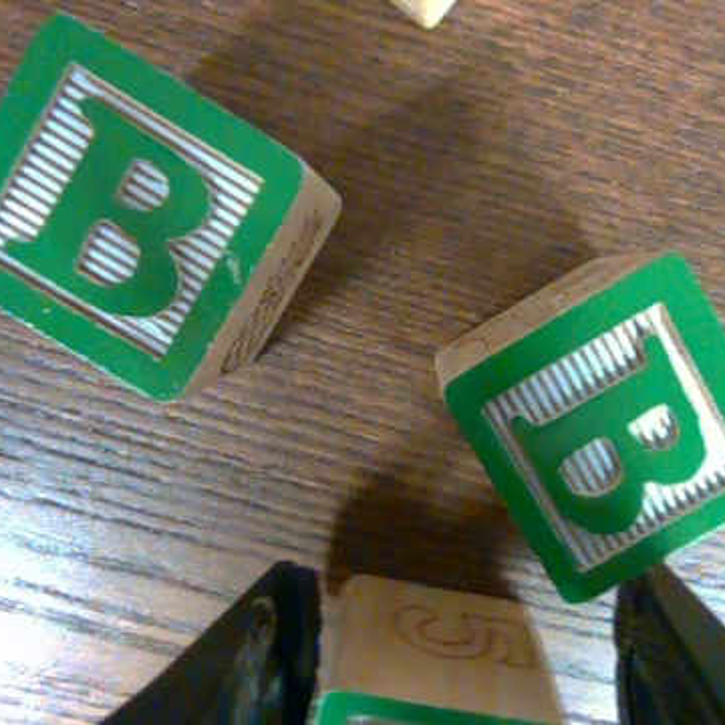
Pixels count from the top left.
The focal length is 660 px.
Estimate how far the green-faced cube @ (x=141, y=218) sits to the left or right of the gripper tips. Probably 0.030 m to the left.
